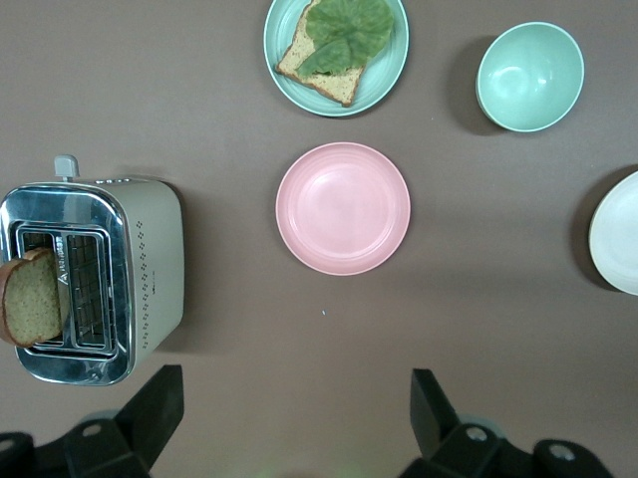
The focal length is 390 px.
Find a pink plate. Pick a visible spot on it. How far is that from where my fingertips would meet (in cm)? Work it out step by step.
Where the fingertips would meet: pixel (297, 389), depth ≈ 16.4 cm
Pink plate: pixel (342, 196), depth ≈ 58.8 cm
Ahead = object depth − fingertip depth = 58.8 − 16.4 = 42.4 cm
Right of the fingertips ≈ 4.1 cm
Down from the fingertips ≈ -13.3 cm
Distance = √(ahead² + right² + down²) = √(42.4² + 4.1² + (-13.3)²) = 44.6 cm
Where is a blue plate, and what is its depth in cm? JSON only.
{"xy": [384, 69], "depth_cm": 53.9}
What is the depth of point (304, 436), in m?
0.672
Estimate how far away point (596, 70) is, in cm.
53.6
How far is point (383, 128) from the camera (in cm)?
56.6
